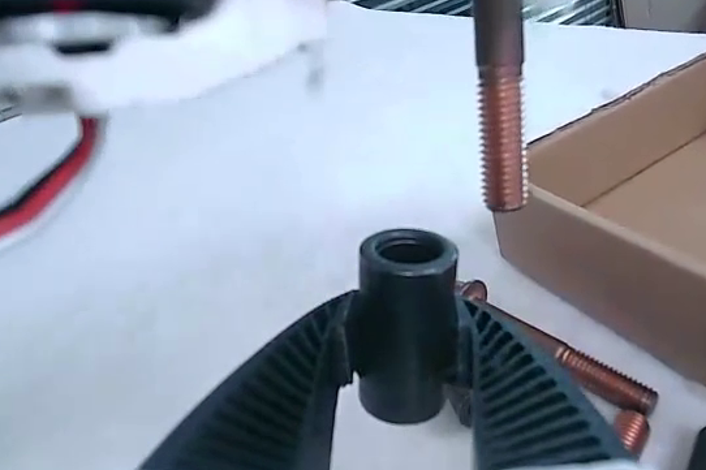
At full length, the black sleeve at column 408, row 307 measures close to 40 mm.
